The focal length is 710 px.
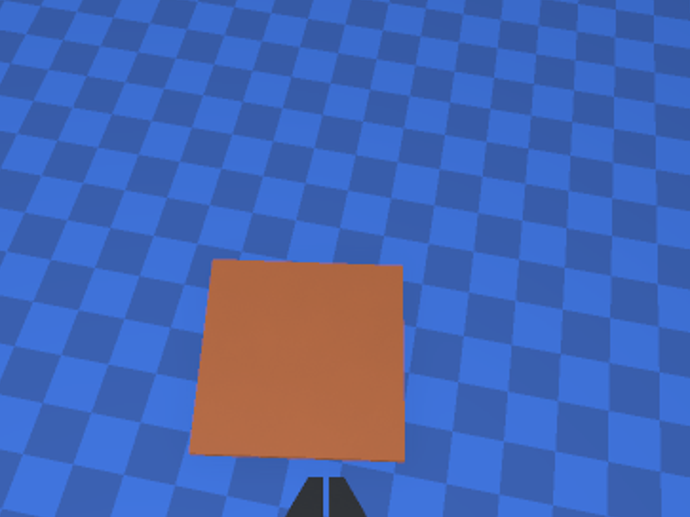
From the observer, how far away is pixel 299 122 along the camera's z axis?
27.2 cm

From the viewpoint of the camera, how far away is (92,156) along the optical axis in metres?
0.262

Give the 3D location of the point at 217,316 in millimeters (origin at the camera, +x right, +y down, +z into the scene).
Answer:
(-42, 19, 233)

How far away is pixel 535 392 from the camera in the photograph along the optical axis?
0.227 m

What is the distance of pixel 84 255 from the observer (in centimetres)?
24.5

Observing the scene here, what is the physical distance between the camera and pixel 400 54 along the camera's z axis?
0.944ft

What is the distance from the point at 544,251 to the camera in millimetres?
249

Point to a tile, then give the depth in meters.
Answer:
(301, 362), 0.227 meters

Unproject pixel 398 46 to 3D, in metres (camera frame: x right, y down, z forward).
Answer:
(0.022, -0.087, 0.290)

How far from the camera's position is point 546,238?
0.252 m

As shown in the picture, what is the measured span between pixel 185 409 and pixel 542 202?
0.472 ft

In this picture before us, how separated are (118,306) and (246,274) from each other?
0.044m

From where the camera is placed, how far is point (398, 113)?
0.901 feet
